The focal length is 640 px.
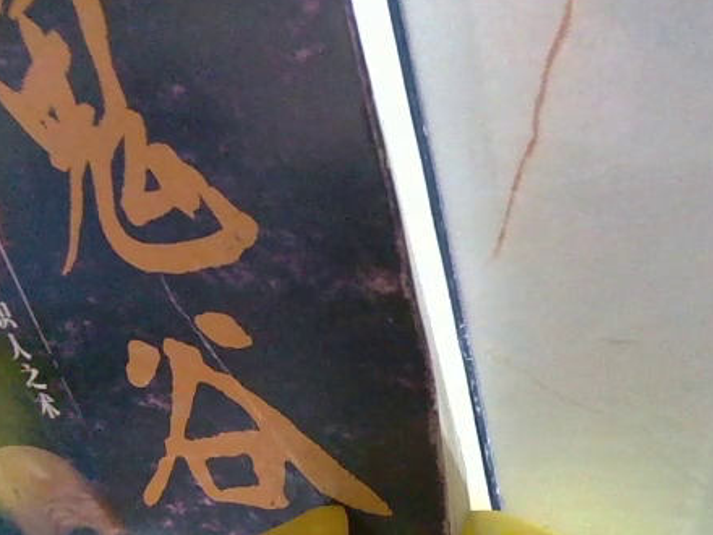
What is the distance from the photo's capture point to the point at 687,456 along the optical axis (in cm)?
7.2

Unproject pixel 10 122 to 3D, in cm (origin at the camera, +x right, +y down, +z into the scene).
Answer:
(-4.7, -1.9, 9.1)

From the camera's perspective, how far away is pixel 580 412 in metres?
0.077

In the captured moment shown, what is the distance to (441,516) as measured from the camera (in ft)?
0.264

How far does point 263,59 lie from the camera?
7.1 centimetres

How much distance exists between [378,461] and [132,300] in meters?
0.042

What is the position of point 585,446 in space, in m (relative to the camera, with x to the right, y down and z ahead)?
(0.030, 0.023, 0.079)

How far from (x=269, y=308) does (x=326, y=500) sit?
2.9 cm

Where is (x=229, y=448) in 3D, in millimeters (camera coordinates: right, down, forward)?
(-19, 27, 94)

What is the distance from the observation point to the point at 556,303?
0.074 meters

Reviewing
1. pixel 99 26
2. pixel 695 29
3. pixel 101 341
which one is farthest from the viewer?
pixel 101 341

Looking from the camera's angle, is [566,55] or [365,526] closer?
[566,55]

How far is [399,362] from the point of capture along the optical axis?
0.076m

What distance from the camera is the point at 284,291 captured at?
80mm

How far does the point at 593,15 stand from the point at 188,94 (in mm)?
45

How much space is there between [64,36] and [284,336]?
0.148 ft

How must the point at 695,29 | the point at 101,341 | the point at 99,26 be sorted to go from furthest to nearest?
the point at 101,341 > the point at 99,26 > the point at 695,29

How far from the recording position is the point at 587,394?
0.076 metres

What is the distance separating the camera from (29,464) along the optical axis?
0.121 m

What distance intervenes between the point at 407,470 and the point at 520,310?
2.6 cm

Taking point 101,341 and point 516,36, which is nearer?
point 516,36
